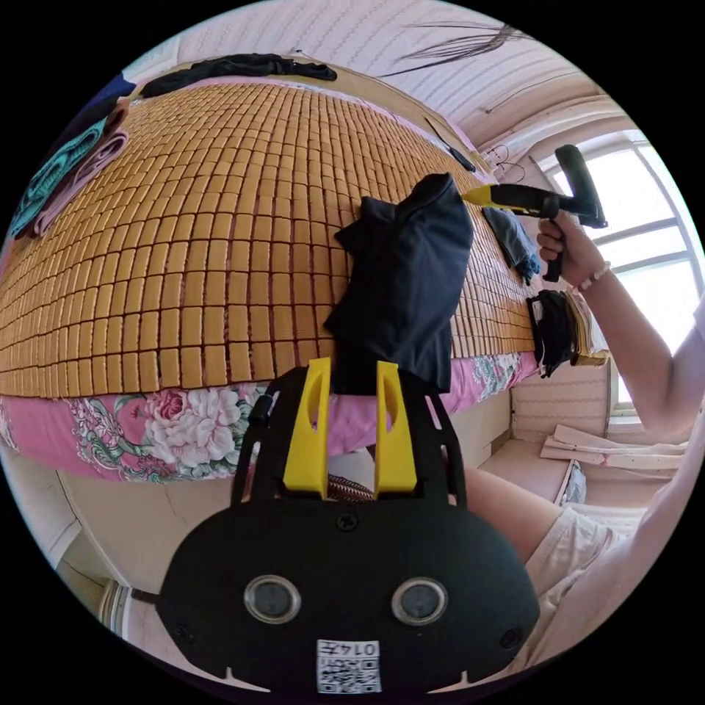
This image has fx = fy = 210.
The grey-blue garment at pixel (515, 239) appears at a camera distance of 68.2 centimeters.
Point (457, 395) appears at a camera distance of 44.2 centimeters.
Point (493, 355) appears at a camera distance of 54.0 centimeters.
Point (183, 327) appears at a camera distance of 20.5 centimeters.
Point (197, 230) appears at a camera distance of 21.3 centimeters.
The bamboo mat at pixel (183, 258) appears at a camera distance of 20.5 centimeters.
